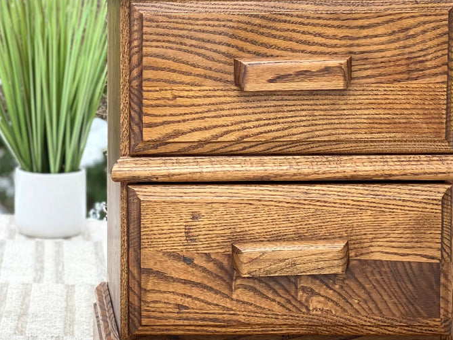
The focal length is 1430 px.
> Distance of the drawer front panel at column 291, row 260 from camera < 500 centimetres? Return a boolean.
True
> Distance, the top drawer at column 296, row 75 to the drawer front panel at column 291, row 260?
24 centimetres
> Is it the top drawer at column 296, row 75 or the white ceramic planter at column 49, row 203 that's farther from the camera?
The white ceramic planter
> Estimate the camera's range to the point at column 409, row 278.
190 centimetres
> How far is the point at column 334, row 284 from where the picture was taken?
190 centimetres
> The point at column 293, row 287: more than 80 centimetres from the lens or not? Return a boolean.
True
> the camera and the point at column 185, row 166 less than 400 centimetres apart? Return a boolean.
True
